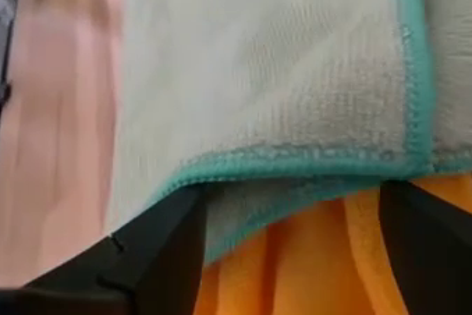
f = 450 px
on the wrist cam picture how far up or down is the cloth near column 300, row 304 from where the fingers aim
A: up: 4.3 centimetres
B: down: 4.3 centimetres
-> B
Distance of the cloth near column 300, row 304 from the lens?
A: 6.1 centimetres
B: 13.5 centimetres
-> B
